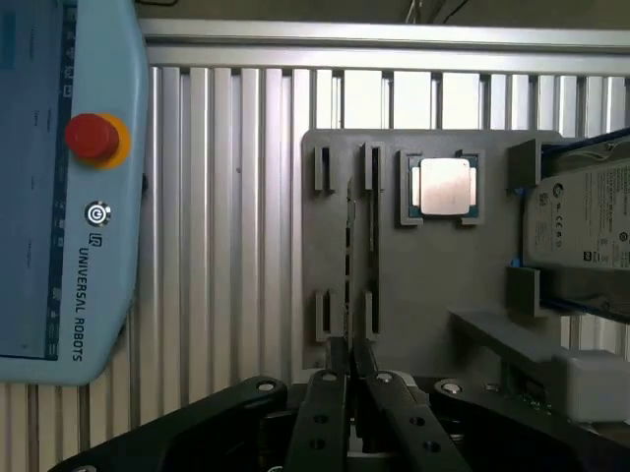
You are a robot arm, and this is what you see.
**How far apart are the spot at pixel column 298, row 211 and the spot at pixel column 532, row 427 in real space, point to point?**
24.1 cm

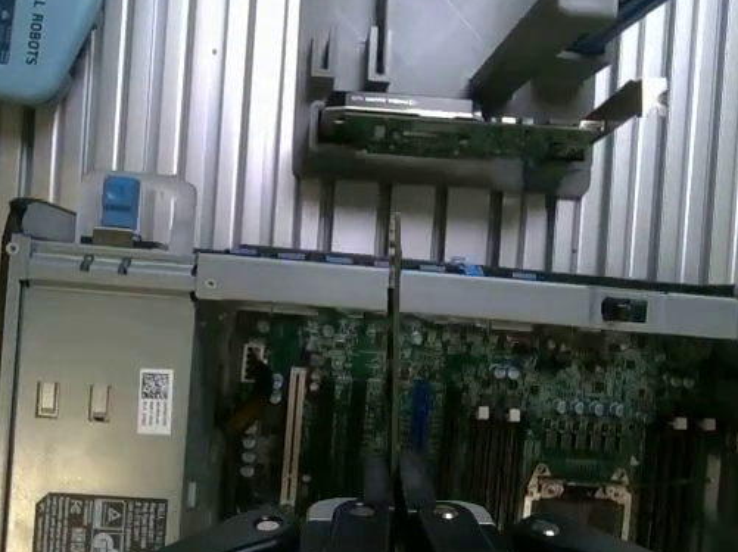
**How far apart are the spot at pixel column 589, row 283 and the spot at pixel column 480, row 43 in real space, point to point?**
18.1 cm

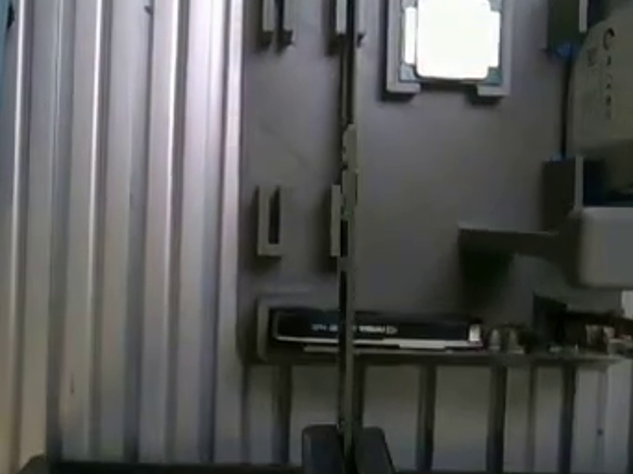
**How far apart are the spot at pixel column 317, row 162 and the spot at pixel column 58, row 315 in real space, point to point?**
15.8 cm

